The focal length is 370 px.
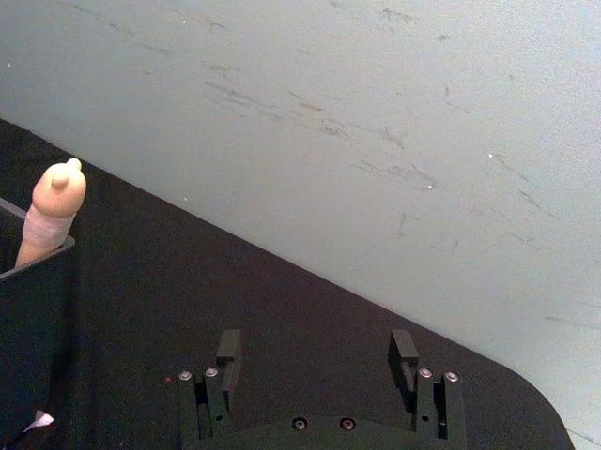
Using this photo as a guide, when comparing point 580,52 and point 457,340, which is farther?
point 457,340

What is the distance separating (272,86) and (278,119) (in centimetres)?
3.4

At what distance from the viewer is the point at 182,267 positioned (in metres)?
0.371

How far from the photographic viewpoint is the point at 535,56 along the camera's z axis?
0.317 m

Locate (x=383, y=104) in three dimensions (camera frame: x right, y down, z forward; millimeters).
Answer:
(85, -121, 367)

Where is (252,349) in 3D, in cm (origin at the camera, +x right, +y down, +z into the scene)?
(-4.0, 10.7, 31.7)

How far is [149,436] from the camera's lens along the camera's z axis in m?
0.236

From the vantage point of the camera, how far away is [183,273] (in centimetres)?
36.5

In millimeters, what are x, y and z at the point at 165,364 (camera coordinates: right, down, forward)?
(-100, 106, 279)

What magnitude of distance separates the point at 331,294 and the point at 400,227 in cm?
10.7

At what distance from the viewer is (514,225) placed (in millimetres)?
373

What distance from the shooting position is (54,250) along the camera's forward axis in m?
0.156

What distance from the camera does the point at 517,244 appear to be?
1.239 feet

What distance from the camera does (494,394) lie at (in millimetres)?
371

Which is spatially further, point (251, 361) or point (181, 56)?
point (181, 56)

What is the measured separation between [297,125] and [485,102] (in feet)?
0.608

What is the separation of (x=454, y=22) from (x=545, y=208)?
19.7 centimetres

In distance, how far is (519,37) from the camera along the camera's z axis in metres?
0.315

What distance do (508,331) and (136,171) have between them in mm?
492

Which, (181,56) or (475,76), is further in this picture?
(181,56)

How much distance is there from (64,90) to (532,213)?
0.566m
